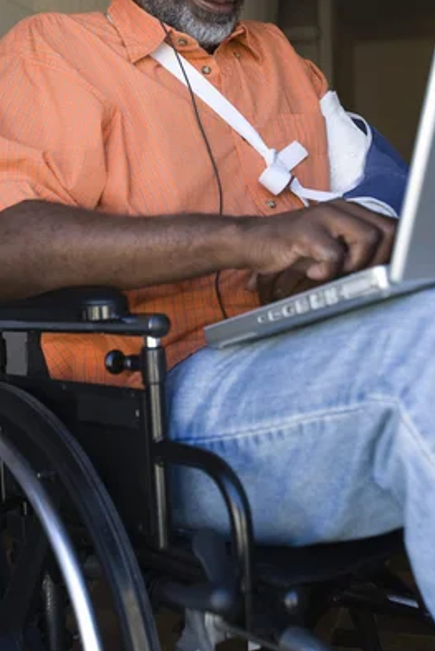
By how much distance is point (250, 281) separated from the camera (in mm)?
1164

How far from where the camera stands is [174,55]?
1.37 m

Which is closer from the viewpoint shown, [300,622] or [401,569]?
[300,622]

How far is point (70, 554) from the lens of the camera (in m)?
0.98

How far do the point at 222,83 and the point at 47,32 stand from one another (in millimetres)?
278

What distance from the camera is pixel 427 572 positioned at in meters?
0.83

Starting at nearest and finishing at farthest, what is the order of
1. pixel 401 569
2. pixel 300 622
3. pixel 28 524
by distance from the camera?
1. pixel 300 622
2. pixel 28 524
3. pixel 401 569

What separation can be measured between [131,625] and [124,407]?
0.22 metres

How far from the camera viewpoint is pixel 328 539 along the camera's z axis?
1015 millimetres

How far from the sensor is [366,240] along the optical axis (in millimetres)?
941

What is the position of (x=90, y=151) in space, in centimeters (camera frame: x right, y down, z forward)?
(-15, -21, 120)

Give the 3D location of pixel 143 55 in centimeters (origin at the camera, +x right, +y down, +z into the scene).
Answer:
(-10, -36, 134)

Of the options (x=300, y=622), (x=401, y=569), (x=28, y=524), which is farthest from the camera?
(x=401, y=569)

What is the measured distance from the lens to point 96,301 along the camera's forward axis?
1.00 m

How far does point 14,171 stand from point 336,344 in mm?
432

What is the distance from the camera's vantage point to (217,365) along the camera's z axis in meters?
1.07

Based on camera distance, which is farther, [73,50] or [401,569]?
[401,569]

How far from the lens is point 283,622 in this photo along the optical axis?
940 mm

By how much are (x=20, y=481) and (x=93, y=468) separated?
74 millimetres

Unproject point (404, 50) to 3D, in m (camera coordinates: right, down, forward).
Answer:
(2.31, -3.40, 12.23)

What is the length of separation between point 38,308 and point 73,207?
0.12m

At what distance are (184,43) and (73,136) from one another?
0.29m

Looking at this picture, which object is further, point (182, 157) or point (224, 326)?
point (182, 157)
